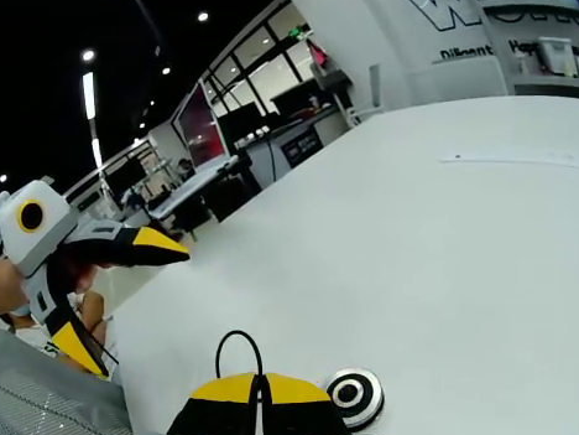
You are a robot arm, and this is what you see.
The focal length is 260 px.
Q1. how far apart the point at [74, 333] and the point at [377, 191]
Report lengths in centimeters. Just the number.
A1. 42.1

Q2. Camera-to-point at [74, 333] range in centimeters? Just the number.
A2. 11.3

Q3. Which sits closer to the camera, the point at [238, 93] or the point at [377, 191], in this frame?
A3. point at [377, 191]

